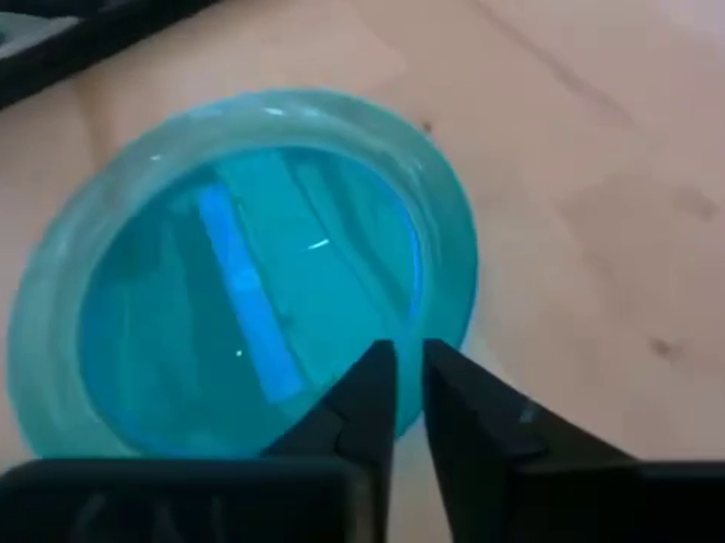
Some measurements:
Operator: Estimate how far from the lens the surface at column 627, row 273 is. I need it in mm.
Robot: 146
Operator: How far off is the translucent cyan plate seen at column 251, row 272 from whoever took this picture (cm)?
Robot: 16.2
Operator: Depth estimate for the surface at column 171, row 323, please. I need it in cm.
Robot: 15.7
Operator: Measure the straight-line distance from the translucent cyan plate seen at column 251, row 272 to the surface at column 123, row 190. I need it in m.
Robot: 0.067
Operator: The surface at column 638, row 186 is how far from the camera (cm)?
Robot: 16.0
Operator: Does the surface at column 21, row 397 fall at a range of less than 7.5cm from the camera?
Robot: nope
